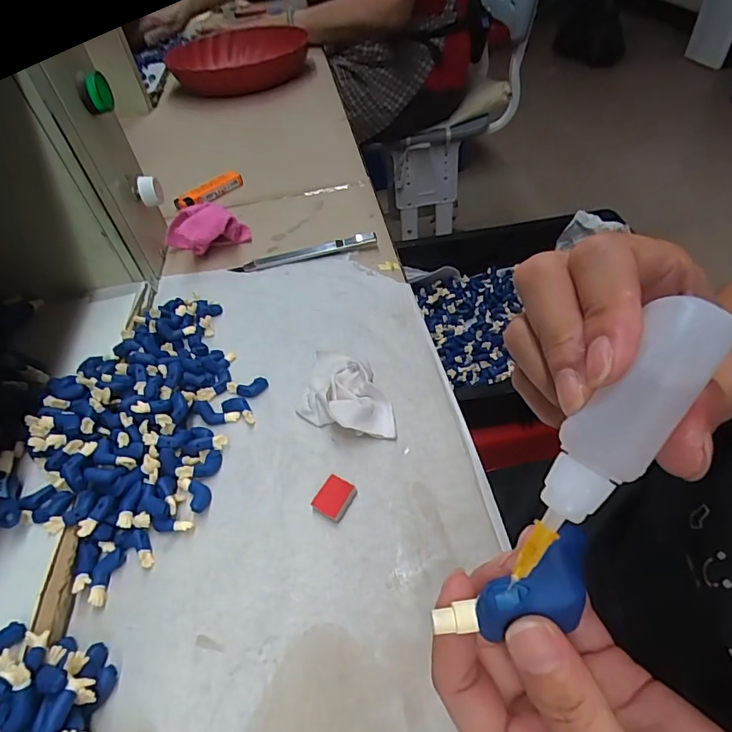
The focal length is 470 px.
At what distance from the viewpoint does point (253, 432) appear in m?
0.312

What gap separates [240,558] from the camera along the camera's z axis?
0.844 ft

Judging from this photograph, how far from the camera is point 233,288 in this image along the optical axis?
417mm

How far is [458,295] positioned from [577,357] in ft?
1.961

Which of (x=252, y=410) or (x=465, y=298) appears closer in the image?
(x=252, y=410)

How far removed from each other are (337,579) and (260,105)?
28.14 inches

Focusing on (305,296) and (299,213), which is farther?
(299,213)

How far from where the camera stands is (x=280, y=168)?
83.2 centimetres

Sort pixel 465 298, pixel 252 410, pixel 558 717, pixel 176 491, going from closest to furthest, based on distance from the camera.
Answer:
pixel 558 717 → pixel 176 491 → pixel 252 410 → pixel 465 298

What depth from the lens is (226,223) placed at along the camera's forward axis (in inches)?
17.21

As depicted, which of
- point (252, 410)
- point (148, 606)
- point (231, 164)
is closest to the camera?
point (148, 606)

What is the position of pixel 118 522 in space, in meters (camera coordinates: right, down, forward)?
(-0.136, 0.086, 0.261)

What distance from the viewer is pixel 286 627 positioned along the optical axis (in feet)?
0.755

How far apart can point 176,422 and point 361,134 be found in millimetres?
961

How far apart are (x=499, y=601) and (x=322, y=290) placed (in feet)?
0.975

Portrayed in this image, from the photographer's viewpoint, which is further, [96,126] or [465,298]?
[465,298]

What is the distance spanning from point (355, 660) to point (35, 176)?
37.6cm

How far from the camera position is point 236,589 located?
9.68 inches

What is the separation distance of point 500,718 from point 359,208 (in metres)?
0.431

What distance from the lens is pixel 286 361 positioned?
354 mm

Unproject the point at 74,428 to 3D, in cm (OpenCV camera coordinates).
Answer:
(-17.4, 3.7, 28.3)

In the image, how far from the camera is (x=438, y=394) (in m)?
0.313

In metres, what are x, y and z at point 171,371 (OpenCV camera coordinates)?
(-0.132, 0.004, 0.322)
